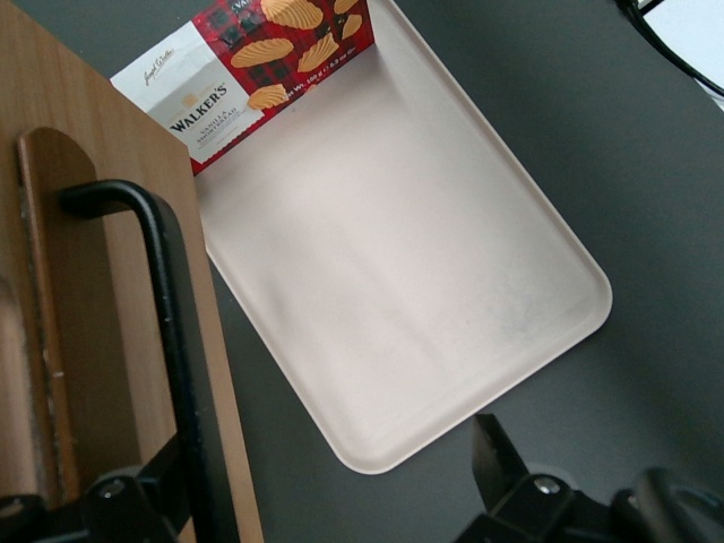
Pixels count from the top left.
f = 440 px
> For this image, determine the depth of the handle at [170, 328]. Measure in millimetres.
about 118 mm
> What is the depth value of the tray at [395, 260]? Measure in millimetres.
about 383 mm
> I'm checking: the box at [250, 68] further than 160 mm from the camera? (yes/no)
yes
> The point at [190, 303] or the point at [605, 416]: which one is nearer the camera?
the point at [190, 303]
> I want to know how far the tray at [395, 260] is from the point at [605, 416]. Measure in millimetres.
about 217 mm
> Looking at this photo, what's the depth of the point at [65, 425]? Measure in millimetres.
about 116 mm
